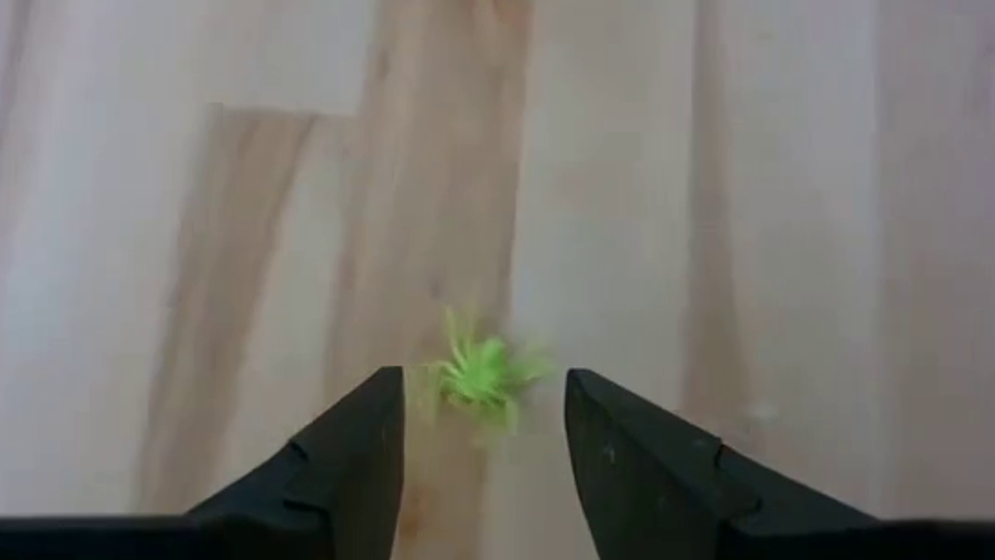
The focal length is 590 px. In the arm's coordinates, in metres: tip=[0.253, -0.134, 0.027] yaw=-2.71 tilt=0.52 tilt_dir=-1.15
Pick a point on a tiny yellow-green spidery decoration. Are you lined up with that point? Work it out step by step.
Tiny yellow-green spidery decoration: pixel (483, 377)
Going straight down, the gripper lands at: (474, 395)
Gap right in the image: about 0.002 m
Gap up in the image: about 0.004 m
Image right, in the arm's axes = (cos(yaw), sin(yaw)) = (cos(-2.71), sin(-2.71)) = (-0.908, -0.418)
Image up, in the arm's axes = (-sin(yaw), cos(yaw)) = (0.418, -0.908)
Move = gap right * image right + gap up * image up = 0.002 * (-0.908, -0.418) + 0.004 * (0.418, -0.908) = (0.000, -0.004) m
Target = tip + move = (0.253, -0.134) + (0.000, -0.004) = (0.253, -0.138) m
Distance to move = sqrt(0.000^2 + (-0.004)^2) = 0.004 m
Lined up (within 0.02 m)? 0.004 < 0.02, so yes
